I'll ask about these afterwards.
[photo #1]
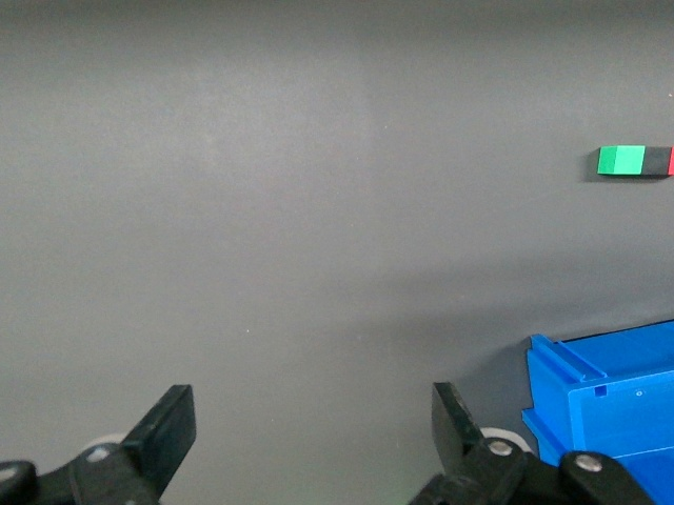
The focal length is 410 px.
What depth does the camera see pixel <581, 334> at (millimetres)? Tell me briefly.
Close to 588 mm.
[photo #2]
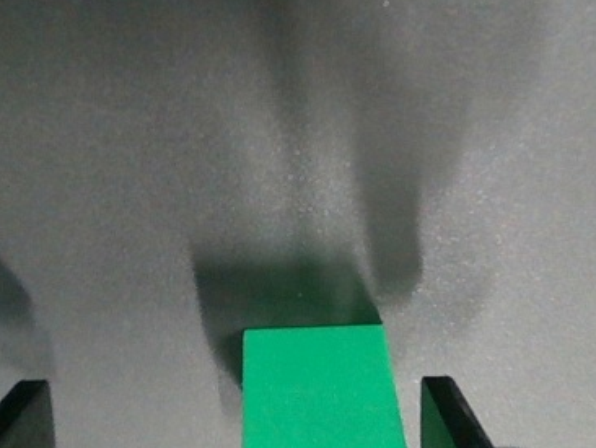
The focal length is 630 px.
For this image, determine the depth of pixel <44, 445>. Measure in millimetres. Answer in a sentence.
I'd say 149 mm.
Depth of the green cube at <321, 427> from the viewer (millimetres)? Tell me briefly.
139 mm from the camera.
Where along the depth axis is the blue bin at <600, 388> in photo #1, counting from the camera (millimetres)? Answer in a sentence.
The camera is 437 mm from the blue bin at <600, 388> in photo #1.
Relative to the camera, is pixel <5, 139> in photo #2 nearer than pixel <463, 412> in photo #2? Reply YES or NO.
YES
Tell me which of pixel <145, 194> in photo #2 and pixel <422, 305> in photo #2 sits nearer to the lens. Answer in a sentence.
That would be pixel <145, 194> in photo #2.
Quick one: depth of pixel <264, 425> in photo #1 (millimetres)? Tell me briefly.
Roughly 615 mm.
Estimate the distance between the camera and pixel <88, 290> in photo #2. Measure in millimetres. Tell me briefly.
Close to 144 mm.
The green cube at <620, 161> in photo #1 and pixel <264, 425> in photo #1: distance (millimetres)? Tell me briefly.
roughly 608 mm
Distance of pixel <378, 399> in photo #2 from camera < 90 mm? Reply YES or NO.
NO
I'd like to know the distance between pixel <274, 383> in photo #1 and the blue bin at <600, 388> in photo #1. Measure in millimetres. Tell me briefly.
About 416 mm.
